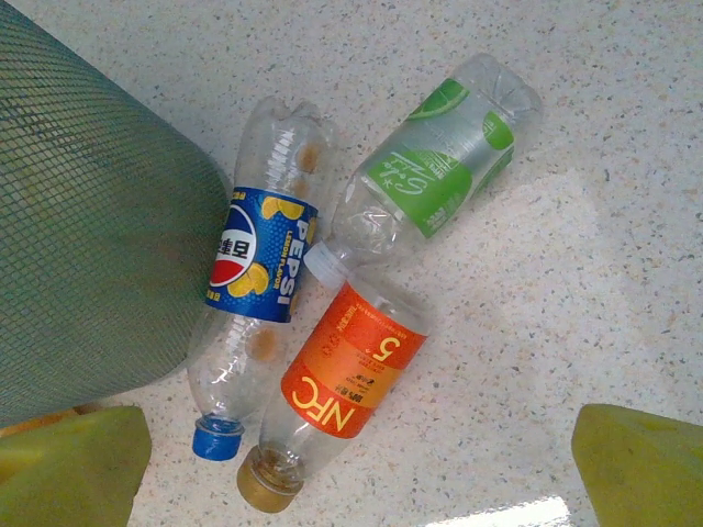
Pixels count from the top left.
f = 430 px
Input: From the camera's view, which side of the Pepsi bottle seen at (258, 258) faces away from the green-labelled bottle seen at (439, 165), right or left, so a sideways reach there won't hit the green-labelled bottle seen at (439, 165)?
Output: left
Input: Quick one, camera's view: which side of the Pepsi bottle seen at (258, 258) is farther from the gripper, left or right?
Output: left
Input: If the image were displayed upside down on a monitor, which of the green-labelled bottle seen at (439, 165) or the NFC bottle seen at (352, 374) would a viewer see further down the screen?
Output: the green-labelled bottle
